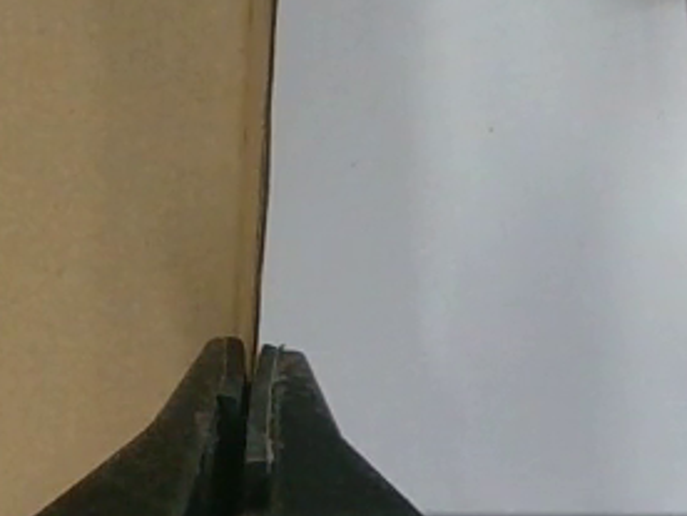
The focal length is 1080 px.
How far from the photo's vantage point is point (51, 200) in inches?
7.98

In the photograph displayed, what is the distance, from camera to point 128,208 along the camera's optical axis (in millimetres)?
204

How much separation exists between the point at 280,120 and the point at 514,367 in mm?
96

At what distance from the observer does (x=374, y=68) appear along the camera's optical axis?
0.25 metres

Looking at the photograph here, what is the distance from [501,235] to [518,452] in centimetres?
6.4

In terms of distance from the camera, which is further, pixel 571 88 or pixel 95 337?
pixel 571 88

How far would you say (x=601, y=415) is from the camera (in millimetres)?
306

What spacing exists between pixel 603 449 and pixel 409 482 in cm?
6.0

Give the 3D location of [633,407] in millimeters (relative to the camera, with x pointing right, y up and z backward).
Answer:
(82, -42, -310)

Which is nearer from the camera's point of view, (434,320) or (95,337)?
(95,337)

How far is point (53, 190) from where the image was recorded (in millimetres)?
202

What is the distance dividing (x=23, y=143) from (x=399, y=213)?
99 mm

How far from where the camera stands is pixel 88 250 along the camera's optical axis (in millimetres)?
206

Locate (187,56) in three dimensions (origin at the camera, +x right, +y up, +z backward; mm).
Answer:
(-29, 37, -197)

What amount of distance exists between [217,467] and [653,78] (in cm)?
21.2

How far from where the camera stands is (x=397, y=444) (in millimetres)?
284

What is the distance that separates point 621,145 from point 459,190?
47 millimetres

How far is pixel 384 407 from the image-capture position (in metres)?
0.28

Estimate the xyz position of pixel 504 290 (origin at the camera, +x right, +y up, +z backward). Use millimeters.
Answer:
(41, -8, -282)

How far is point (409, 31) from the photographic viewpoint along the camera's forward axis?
25.2 centimetres
